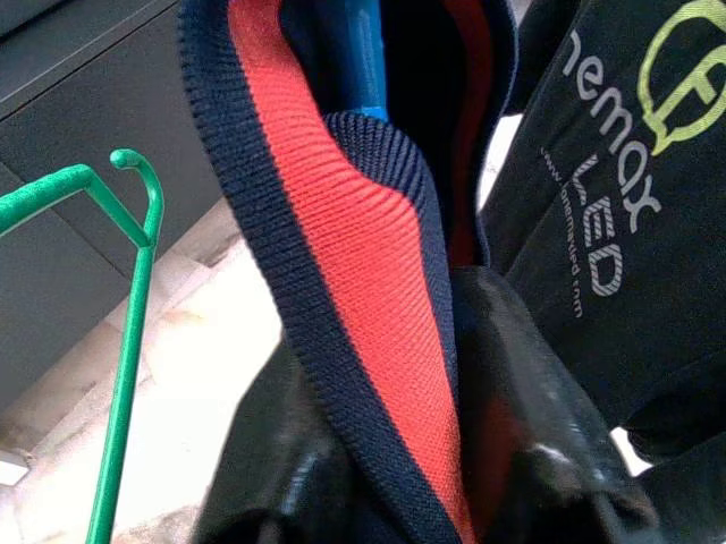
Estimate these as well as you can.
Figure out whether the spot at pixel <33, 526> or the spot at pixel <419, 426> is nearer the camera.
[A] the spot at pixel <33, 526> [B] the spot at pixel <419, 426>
B

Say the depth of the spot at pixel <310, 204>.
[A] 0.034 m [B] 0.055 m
B

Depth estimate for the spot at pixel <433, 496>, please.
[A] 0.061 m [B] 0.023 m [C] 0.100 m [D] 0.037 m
A

